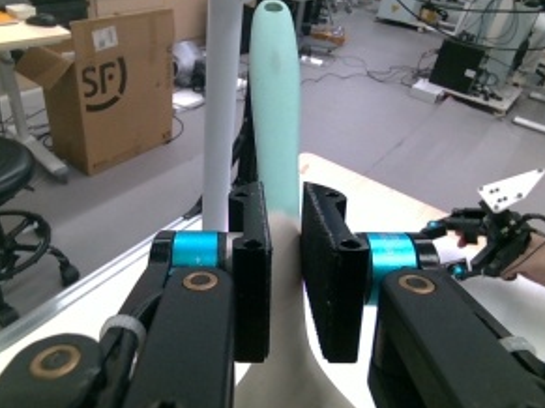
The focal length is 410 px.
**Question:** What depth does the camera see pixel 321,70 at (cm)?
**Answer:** About 354.1 cm

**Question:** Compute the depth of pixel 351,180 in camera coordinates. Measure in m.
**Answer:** About 0.893 m

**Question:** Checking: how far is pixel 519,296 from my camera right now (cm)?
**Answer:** About 66.6 cm

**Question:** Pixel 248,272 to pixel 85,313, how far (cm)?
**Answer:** About 52.0 cm

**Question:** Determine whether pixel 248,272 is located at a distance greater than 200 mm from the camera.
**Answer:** No

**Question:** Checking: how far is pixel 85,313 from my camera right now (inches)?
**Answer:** About 20.4 in

